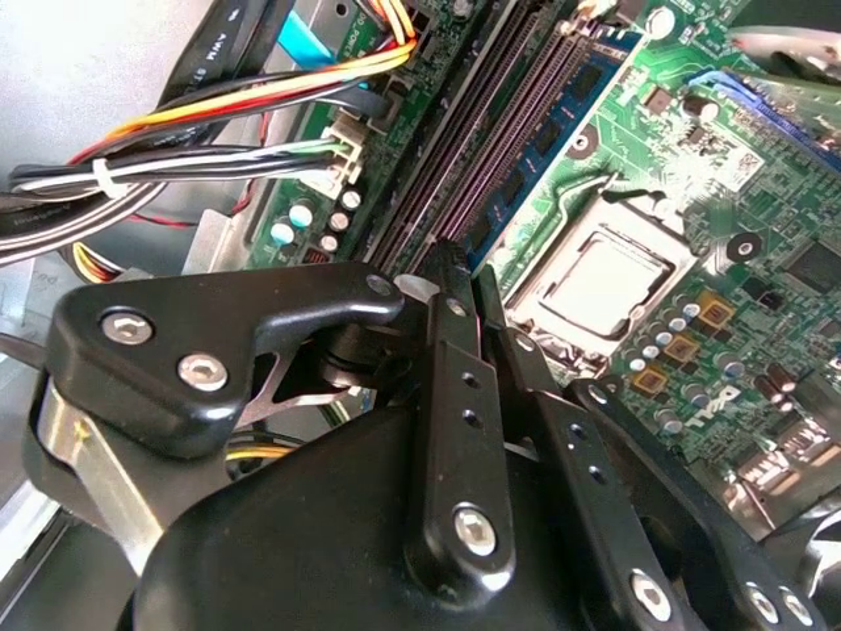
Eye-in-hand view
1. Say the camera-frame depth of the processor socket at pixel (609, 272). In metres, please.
0.19 metres
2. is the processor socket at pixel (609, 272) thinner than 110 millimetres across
yes
